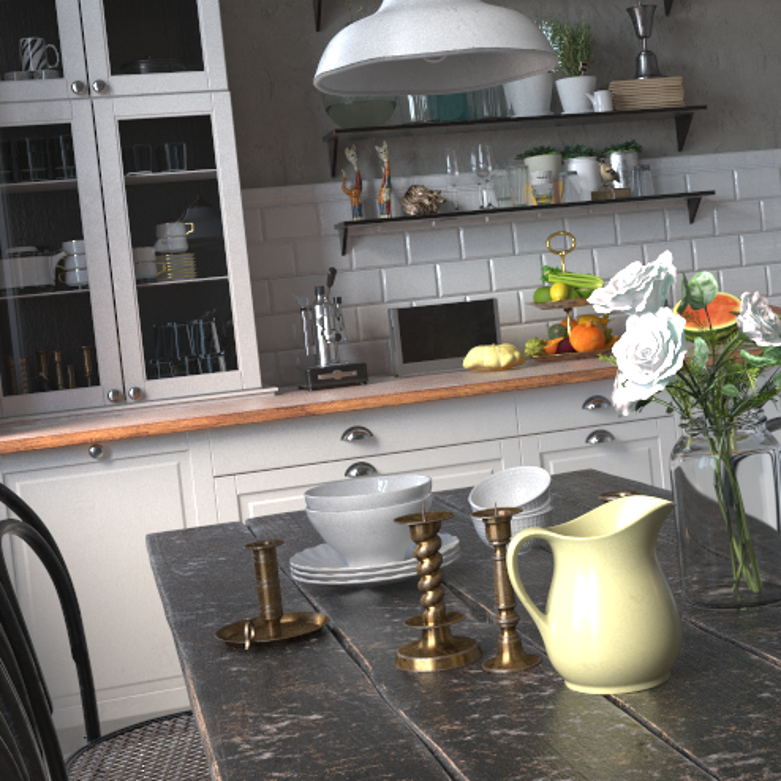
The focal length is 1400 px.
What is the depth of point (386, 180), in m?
4.626
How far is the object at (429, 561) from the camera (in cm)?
150.8
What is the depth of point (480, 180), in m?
4.719
